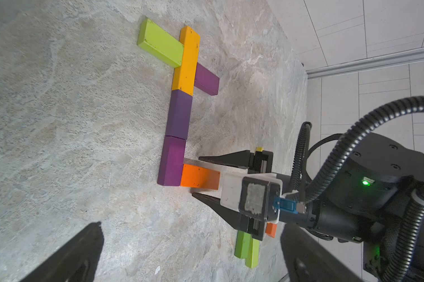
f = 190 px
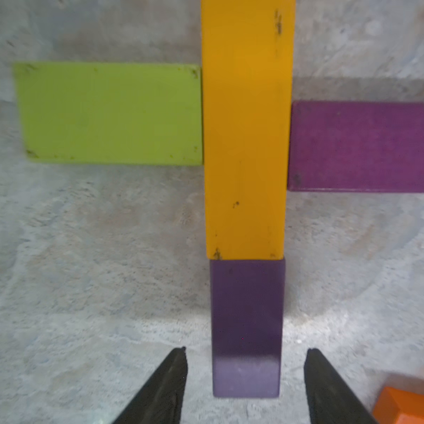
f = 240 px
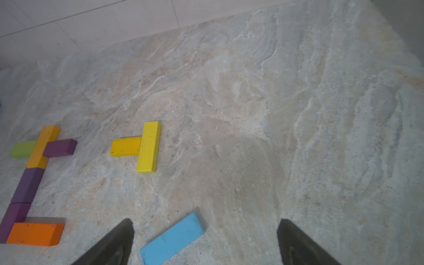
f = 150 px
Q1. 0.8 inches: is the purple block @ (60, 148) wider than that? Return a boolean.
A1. true

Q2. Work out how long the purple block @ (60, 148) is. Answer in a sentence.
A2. My estimate is 2.6 inches.

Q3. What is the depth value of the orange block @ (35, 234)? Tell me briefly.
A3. Maybe 9.5 inches.

